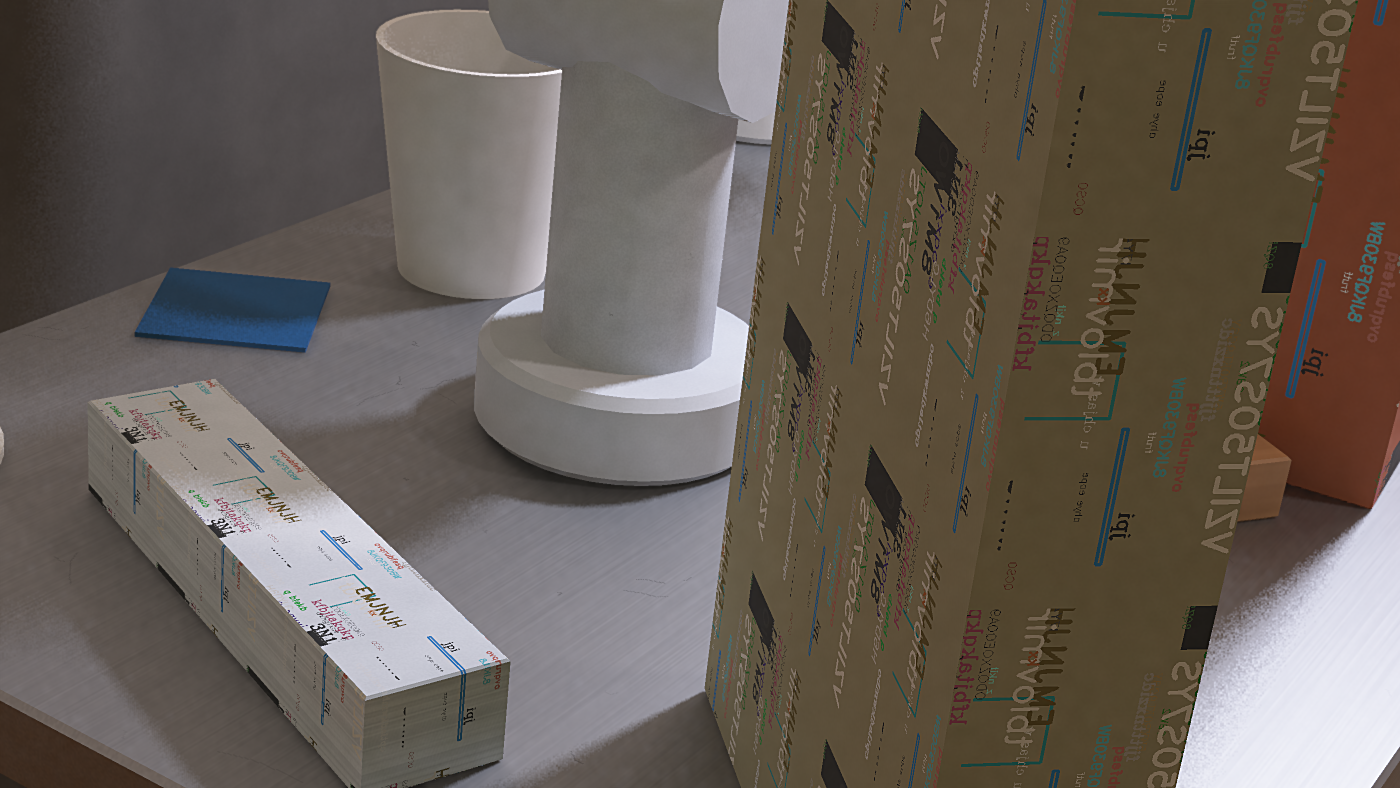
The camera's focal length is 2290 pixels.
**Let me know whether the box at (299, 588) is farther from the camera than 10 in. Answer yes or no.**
Yes.

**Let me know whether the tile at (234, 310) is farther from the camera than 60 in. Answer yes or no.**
No.

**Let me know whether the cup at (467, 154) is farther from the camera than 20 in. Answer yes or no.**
Yes.

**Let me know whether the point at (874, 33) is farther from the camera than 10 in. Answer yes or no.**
Yes.

